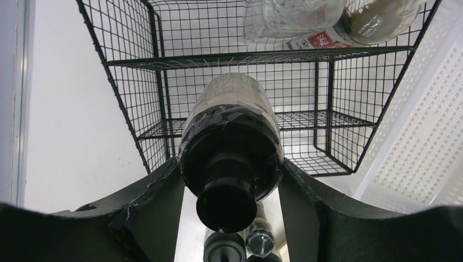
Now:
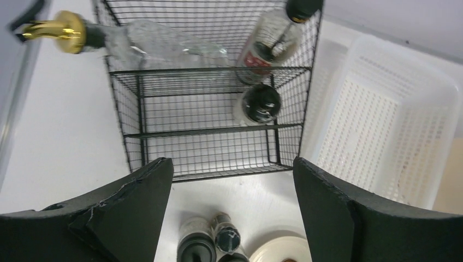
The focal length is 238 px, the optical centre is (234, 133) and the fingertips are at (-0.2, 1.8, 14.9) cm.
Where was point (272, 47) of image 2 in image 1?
[353, 15]
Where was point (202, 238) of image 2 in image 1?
[231, 239]
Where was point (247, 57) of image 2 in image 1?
[316, 36]
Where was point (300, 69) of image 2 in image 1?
[396, 52]
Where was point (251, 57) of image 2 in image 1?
[323, 37]
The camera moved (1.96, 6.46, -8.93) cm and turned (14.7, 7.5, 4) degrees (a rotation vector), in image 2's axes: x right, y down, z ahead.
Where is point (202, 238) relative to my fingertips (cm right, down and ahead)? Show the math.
In image 1: (231, 239)
Lens distortion: small
Without the rotation = (231, 239) rotated by (-14.7, -7.5, -4) degrees = (207, 326)
Parallax in y = 326 - 238 = 88 px
Pixels from centre = 326 - 133 = 193 px
Depth = (focal length * move down - pixels from centre * move ahead) / parallax = (238 * 6.46 - 193 * (-8.93)) / 88 = (1537.48 - (-1723.49)) / 88 = 3260.97 / 88 = 37.1 cm
Right of the camera = (x - centre x) * depth / focal length = (202 - 234) * 37.1 / 238 = -5.0 cm
Down from the camera = (y - centre y) * depth / focal length = (238 - 133) * 37.1 / 238 = 16.4 cm
From the fingertips = (right, down, depth) - fingertips = (-5.0, 16.4, 37.1) - (-0.2, 1.8, 14.9) = (-4.8, 14.6, 22.2) cm
Between the fingers? no
